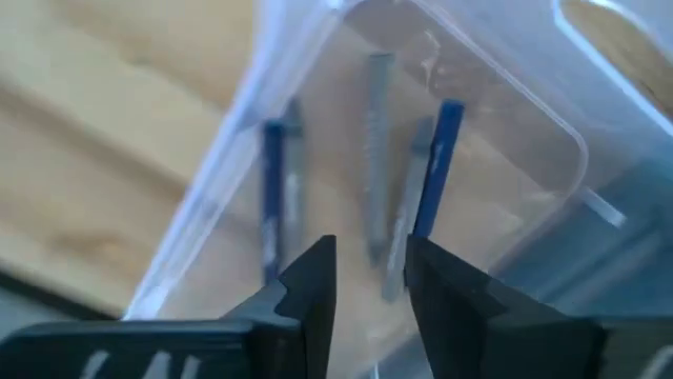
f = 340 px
- Work out how far the gripper fingertips are from the grey-blue crayon at (x=422, y=143).
- That's about 4.8 centimeters.
